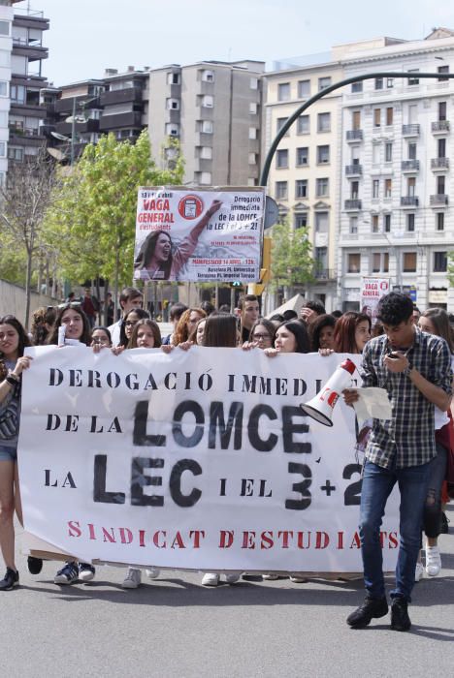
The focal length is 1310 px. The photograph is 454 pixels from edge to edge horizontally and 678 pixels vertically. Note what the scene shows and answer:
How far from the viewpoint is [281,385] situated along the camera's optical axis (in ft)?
28.9

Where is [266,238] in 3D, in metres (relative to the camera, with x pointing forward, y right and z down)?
(20.16, 0.60, -1.54)

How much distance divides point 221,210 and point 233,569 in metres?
9.08

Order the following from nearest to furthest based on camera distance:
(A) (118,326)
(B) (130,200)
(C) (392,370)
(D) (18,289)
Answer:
1. (C) (392,370)
2. (A) (118,326)
3. (D) (18,289)
4. (B) (130,200)

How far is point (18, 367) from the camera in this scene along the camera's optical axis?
27.9ft

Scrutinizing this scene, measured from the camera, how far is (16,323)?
28.6 ft

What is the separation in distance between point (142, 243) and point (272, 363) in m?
8.49

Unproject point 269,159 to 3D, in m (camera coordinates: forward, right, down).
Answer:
(22.06, 0.71, -3.02)

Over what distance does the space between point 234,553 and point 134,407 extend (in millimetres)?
1169

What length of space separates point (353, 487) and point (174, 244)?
8711mm

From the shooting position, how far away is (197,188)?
17016mm

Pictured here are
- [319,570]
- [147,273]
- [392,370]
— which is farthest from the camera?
[147,273]

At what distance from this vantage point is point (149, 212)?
56.5ft

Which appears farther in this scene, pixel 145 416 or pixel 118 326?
pixel 118 326

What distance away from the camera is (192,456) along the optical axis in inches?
340

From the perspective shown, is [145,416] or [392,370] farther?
[145,416]

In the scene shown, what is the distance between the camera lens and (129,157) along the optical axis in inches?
2377

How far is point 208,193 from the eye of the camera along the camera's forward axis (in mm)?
16891

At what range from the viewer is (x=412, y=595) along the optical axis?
8383 mm

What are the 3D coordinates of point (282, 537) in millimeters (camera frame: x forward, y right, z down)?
(8508, 361, 1285)

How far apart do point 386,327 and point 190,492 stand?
7.19 feet

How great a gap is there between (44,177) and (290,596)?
173 feet

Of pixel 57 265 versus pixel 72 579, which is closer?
pixel 72 579
